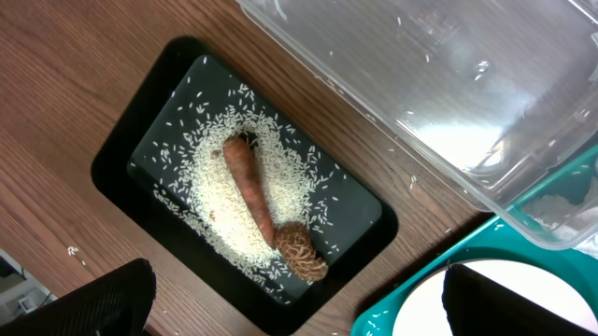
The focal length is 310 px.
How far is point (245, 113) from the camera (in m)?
0.309
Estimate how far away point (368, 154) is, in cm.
30.2
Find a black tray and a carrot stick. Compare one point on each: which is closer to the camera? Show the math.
Black tray: at (127, 175), depth ≈ 34.6 cm
Carrot stick: at (237, 153), depth ≈ 29.6 cm
Comparison: 29.6 < 34.6
Closer: carrot stick
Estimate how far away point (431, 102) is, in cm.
28.0
